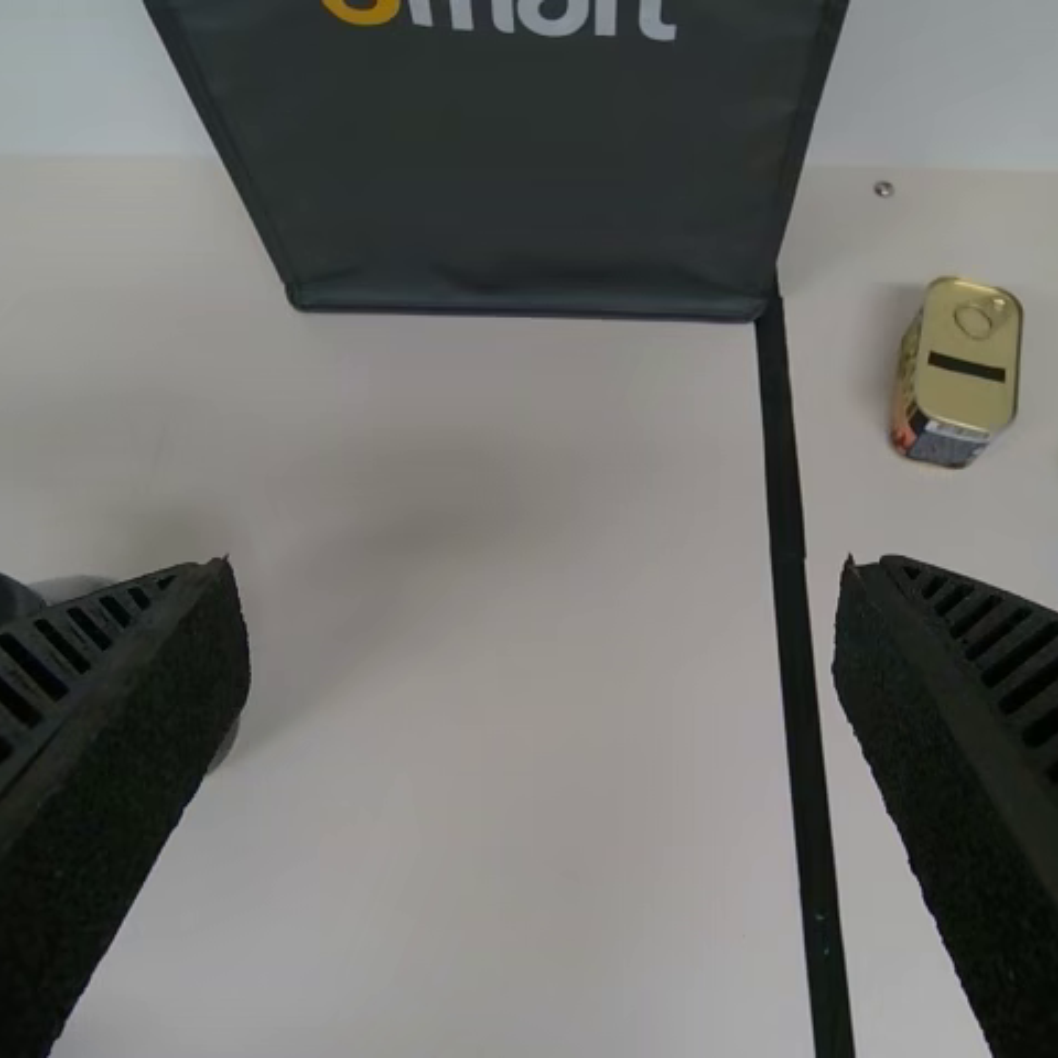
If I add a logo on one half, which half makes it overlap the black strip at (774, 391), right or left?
right
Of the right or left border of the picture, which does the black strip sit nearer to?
right
